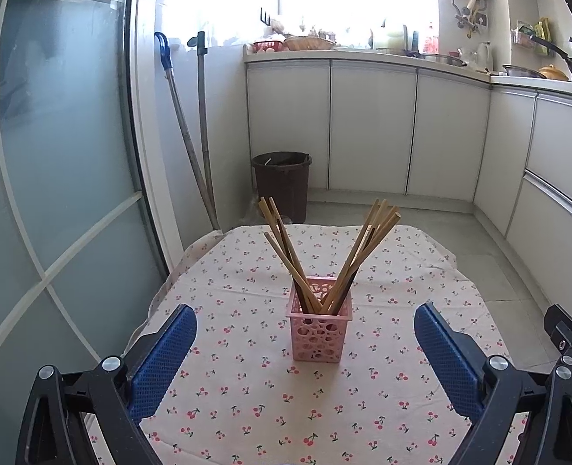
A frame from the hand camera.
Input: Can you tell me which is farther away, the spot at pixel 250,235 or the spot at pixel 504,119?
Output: spot at pixel 504,119
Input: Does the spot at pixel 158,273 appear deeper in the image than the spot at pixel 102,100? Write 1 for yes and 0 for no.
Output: 1
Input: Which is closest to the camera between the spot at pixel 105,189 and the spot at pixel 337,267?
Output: spot at pixel 105,189
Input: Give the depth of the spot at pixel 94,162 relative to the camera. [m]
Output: 0.329
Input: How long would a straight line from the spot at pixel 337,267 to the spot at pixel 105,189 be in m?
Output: 0.449
